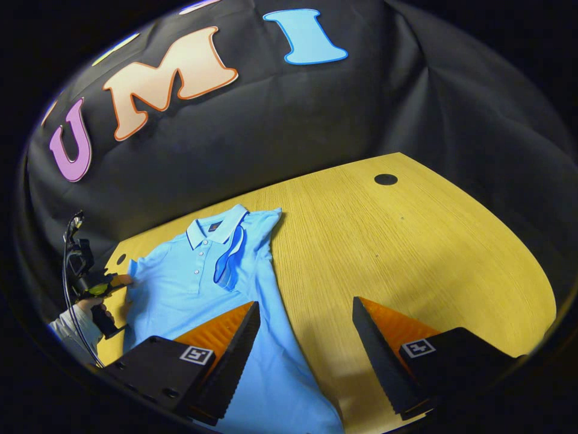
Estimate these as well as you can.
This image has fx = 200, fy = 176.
I want to know how far the shirt at pixel x=187, y=289 is from the camera. (in m) Answer in JSON.
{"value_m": 0.278}
I want to know how far the point at x=227, y=154 is from the camera. (in m) Answer in JSON.
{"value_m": 0.433}
I want to know how far the point at x=169, y=323 is from the camera. (in m) Answer in JSON.
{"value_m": 0.221}
I want to know how far the point at x=192, y=338 is from the camera. (in m) Answer in JSON.
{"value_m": 0.079}
